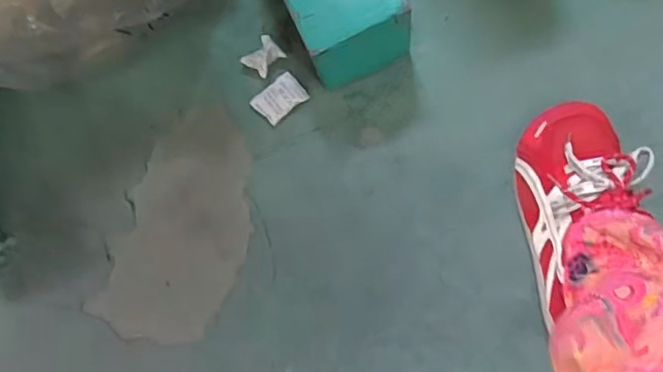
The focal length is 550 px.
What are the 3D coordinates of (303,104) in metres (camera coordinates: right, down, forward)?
(-0.031, -0.088, 0.595)

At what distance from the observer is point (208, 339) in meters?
0.57

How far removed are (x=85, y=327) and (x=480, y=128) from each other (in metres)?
0.47

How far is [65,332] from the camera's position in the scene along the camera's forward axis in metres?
0.59

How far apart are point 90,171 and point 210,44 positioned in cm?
19.1

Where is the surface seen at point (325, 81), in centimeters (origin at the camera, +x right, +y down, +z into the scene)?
(-0.7, -11.2, 59.4)

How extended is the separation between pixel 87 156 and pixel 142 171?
6.1 cm

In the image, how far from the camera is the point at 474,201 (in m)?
0.56

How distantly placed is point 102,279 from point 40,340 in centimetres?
9.7

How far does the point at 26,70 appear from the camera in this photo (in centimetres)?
56.4

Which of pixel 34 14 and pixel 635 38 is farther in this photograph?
pixel 635 38

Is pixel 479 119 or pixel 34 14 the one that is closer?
pixel 34 14

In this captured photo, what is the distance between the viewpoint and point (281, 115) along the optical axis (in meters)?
0.59

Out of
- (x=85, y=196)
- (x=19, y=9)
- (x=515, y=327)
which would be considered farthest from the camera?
(x=85, y=196)

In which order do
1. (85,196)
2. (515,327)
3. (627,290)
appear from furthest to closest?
(85,196)
(515,327)
(627,290)

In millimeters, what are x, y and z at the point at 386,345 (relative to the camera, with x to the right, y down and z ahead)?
(56, 161, 558)

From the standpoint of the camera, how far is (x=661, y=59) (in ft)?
1.83

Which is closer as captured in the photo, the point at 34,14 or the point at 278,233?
the point at 34,14

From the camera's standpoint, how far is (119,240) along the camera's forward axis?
1.965 feet

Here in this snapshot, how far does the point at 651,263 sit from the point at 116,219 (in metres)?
0.50

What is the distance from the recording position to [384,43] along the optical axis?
58.5 centimetres

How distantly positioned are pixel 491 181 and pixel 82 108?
17.33 inches

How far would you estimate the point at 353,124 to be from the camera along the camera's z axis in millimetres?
591
